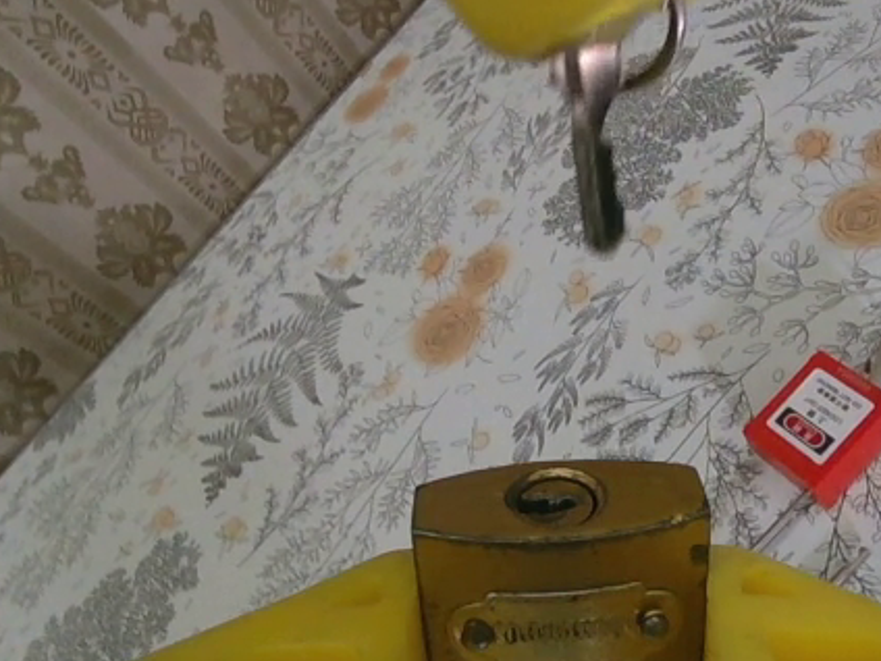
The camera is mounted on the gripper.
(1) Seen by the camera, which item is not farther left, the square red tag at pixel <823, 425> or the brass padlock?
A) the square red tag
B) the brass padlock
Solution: A) the square red tag
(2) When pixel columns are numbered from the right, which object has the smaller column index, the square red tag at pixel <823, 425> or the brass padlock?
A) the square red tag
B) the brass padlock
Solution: A) the square red tag
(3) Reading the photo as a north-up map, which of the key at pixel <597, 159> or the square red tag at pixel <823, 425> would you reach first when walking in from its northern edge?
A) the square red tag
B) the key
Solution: B) the key
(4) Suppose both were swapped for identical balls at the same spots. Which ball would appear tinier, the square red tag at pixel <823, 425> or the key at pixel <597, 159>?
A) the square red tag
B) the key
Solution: A) the square red tag
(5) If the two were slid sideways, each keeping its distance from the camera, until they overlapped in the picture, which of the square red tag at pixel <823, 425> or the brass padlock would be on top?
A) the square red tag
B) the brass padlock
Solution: B) the brass padlock
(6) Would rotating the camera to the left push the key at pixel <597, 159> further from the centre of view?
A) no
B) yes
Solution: B) yes
